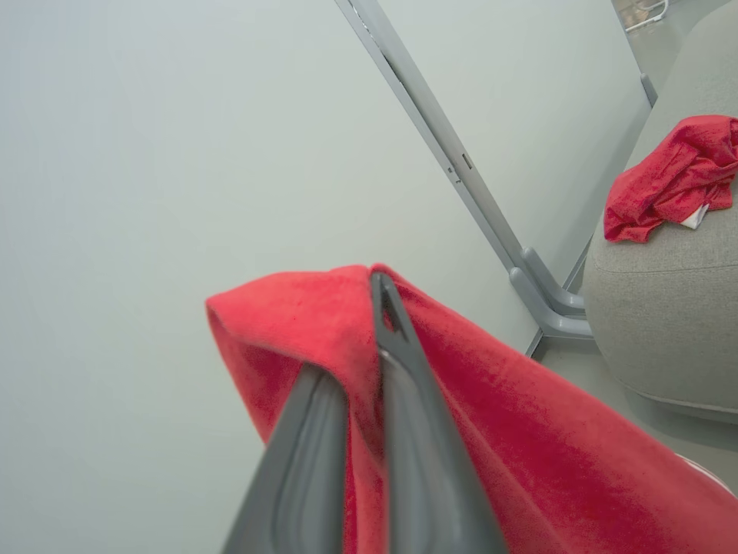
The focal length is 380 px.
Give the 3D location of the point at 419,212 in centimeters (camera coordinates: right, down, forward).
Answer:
(9.3, -11.9, 69.2)

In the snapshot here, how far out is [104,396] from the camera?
0.41m

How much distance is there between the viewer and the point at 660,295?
18.18 inches

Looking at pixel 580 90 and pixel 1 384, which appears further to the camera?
pixel 580 90

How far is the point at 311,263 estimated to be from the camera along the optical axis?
563 millimetres

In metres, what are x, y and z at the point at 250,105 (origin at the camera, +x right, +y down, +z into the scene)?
(-0.169, -0.244, 0.516)

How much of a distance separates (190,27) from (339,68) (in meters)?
0.23

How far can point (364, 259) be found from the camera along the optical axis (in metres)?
0.62

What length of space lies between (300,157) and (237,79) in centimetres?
13.7

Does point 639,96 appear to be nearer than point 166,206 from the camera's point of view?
No

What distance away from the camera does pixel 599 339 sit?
579 millimetres

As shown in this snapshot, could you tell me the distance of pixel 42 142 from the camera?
37.7 centimetres

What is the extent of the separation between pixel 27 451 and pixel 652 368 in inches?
30.24

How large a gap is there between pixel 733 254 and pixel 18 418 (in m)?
0.78

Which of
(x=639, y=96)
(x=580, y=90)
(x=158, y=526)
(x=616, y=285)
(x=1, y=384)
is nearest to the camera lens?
(x=1, y=384)

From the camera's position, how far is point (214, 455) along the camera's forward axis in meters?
0.47

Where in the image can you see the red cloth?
[516, 430]

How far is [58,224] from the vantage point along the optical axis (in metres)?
0.39
